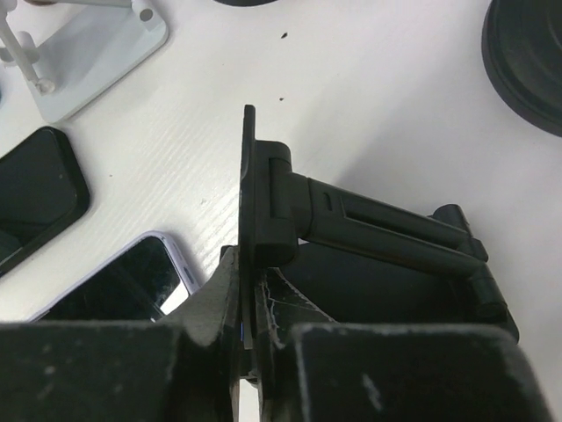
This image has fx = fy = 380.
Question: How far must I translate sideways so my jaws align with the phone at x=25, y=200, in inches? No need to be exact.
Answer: left by 6

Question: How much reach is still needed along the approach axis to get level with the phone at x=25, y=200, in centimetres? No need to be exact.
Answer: 9

